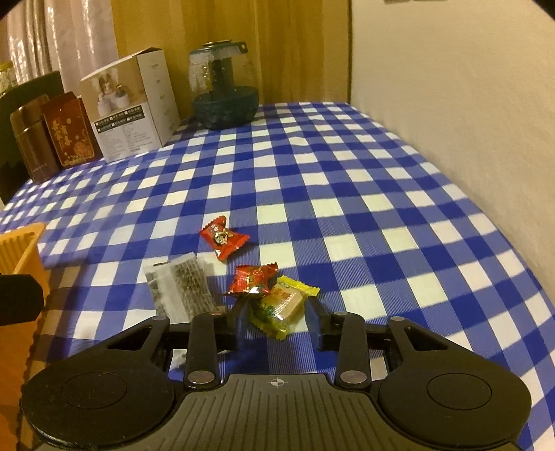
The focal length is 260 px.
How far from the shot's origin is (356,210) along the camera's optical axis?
9.66 inches

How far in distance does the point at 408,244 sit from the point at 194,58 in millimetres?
433

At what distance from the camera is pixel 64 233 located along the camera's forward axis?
0.265 m

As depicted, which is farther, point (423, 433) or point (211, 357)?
point (211, 357)

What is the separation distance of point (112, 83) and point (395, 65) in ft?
1.565

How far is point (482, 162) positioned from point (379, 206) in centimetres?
14.6

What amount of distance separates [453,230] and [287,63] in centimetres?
47.5

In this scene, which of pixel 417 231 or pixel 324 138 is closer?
pixel 417 231

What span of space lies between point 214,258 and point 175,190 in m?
0.138

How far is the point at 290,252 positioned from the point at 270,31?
0.485 metres

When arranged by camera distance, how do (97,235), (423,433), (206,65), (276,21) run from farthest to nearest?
(276,21) → (206,65) → (97,235) → (423,433)

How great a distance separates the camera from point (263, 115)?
18.96 inches

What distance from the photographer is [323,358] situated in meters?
0.145

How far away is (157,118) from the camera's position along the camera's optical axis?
1.279 feet

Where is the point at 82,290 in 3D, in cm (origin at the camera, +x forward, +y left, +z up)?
(19.3, 18.5, -4.7)

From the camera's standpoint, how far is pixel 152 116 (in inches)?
14.69

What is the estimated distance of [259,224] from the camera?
24.0 cm

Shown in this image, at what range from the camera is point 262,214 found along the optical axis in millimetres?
251

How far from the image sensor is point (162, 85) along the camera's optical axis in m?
0.400

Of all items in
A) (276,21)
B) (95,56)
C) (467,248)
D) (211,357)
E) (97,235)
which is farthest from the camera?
(95,56)

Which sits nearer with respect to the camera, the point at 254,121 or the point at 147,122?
the point at 147,122

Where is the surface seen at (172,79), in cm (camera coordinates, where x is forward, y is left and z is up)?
(44.3, 22.2, 34.3)

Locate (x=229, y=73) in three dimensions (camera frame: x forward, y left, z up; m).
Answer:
(0.371, 0.081, 0.284)
